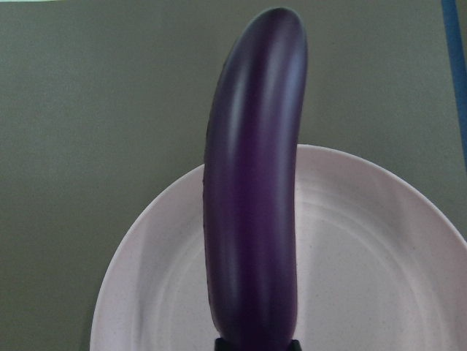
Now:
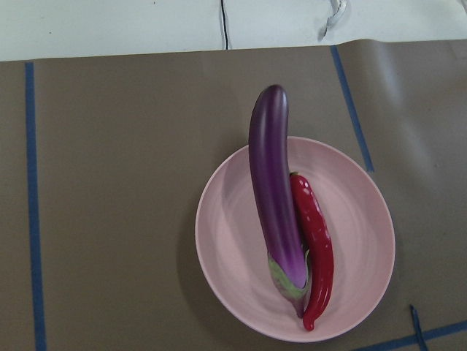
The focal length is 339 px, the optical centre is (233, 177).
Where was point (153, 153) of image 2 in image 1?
[52, 185]
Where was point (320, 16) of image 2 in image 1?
out of view
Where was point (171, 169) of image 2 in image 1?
[67, 216]
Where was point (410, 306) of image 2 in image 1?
out of view
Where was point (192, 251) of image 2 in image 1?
out of view
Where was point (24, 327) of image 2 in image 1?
out of view
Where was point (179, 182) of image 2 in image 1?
[72, 240]
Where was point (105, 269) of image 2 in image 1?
out of view
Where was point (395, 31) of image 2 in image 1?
out of view
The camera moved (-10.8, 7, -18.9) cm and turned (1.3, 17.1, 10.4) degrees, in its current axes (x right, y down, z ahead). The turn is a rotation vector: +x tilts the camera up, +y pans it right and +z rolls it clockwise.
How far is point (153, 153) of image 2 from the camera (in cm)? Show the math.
In image 1: (52, 185)
Lens distortion: small
Corrected for the turn = (52, 185) rotated by (-1.3, -17.1, -10.4) degrees = (-101, 247)
Disparity in x = -101 - 153 = -254 px
Pixels from centre = -101 - 233 = -334 px
Depth = (focal length * move right - pixels from centre * move ahead) / disparity = (339 * (-10.8) - (-334) * (-18.9)) / (-254) = (-3661.2 - 6312.6) / (-254) = -9973.8 / (-254) = 39.3 cm
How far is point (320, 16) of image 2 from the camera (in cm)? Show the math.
In image 1: out of view, so can't triangulate
Estimated depth ~ 54.6 cm
